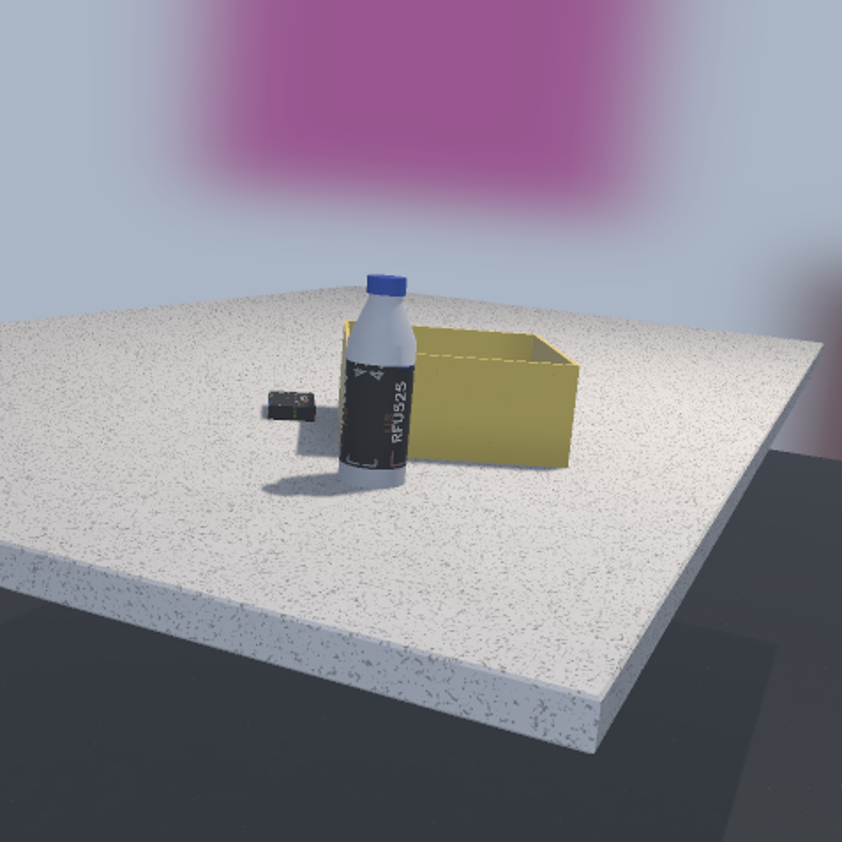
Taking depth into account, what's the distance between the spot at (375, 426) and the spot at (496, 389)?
Around 15.0 centimeters.
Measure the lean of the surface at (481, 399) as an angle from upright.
Around 0°.
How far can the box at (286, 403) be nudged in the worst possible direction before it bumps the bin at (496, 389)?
Around 2.3 centimeters.
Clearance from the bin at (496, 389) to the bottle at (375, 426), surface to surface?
Around 5.2 centimeters.
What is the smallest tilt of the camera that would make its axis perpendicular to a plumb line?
Around 12°.
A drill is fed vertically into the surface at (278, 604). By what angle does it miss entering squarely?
Around 2°.
